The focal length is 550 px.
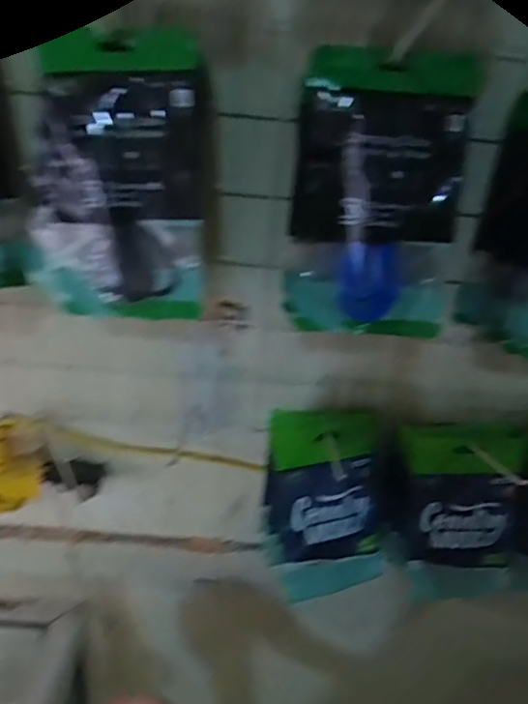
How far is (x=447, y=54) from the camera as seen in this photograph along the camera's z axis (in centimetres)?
38.9

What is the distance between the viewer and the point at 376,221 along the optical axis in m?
0.385

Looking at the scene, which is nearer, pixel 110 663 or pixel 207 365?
pixel 207 365

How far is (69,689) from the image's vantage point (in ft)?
1.707

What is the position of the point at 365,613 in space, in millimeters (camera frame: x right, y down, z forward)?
(134, 346, 730)

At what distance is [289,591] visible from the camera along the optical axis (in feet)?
1.602

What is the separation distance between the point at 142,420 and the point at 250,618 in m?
0.355

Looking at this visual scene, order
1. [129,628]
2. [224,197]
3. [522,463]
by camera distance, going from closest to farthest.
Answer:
1. [224,197]
2. [522,463]
3. [129,628]

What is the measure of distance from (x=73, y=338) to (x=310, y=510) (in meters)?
0.267

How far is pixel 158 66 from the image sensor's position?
0.363 m

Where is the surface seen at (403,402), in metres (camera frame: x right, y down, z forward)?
(0.139, 0.050, 0.548)

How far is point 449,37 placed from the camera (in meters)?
0.384

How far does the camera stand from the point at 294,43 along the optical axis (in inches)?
15.58

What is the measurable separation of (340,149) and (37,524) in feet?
1.738

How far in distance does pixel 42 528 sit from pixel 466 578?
1.531ft

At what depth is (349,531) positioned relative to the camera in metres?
0.503

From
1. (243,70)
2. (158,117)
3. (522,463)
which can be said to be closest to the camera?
(158,117)

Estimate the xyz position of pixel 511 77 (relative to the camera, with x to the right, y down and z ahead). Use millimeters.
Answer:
(177, -197, 396)

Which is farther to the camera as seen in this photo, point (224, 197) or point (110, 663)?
point (110, 663)

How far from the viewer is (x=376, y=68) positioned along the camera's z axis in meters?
0.360

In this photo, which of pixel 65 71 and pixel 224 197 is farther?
pixel 224 197

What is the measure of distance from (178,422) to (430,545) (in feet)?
0.863

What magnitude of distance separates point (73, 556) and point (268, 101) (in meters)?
0.548
